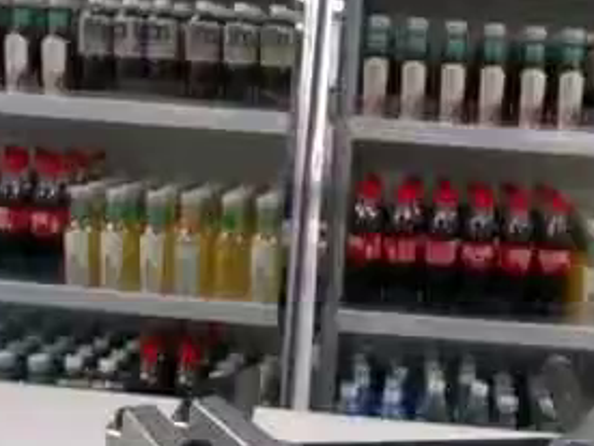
distance camera pixel (440, 302)
Say it as you would aloud. -> one hundred thirty-three centimetres
Which one's further back, pixel (313, 416) or pixel (427, 266)? -> pixel (427, 266)
Depth check: which is nearer the camera, pixel (409, 102) or pixel (106, 341)? -> pixel (409, 102)
How far into the scene is pixel (513, 18), counting from the camera? Say it as you would aloud. -> one hundred fifty centimetres
Tell me how far into the scene pixel (267, 61) sits, measured from the camera. Say it as you would aloud. -> one hundred thirty-nine centimetres
